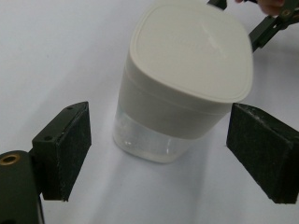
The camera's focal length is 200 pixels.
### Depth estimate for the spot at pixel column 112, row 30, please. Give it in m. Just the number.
0.281

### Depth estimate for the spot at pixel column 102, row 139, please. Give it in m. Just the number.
0.199

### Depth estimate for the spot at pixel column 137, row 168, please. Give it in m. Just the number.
0.192

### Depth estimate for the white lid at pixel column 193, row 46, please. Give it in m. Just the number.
0.125

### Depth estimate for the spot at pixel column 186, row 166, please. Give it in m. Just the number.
0.204

